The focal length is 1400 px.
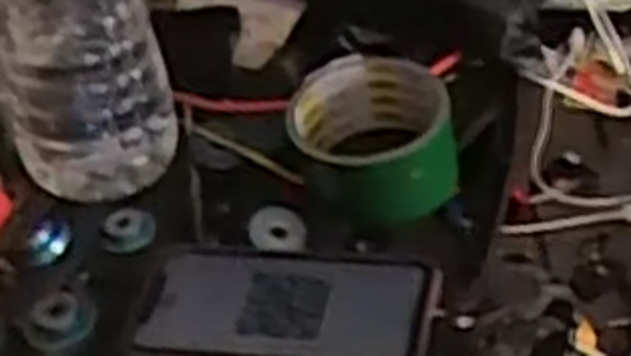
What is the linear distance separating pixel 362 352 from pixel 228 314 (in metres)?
0.08

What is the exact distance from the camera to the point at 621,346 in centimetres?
74.1

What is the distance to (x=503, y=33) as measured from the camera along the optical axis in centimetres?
80.1

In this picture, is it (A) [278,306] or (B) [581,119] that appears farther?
(B) [581,119]

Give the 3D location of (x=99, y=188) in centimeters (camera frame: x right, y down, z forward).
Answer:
(-11.8, 0.5, 77.5)

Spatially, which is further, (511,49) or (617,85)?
(617,85)

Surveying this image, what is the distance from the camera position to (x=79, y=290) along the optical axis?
73.6 centimetres

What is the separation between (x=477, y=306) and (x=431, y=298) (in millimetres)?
120

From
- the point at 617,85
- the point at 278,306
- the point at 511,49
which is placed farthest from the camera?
the point at 617,85

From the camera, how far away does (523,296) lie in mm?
578

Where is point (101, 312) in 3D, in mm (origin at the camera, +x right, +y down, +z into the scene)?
(-110, 69, 733)

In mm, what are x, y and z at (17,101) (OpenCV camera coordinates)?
(-161, -41, 764)

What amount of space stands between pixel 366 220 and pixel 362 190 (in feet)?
0.06

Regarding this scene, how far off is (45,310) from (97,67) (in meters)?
0.13

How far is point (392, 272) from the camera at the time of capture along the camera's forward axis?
714 millimetres

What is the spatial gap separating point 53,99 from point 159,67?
3.35 inches

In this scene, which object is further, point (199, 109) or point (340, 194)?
point (199, 109)

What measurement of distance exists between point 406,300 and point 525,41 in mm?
193

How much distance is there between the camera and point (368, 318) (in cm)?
68.4

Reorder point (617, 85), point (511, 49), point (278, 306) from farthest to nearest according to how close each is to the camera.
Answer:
point (617, 85)
point (511, 49)
point (278, 306)

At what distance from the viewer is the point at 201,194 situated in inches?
31.50

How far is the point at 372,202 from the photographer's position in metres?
0.73

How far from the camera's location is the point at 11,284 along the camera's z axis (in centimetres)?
73.5
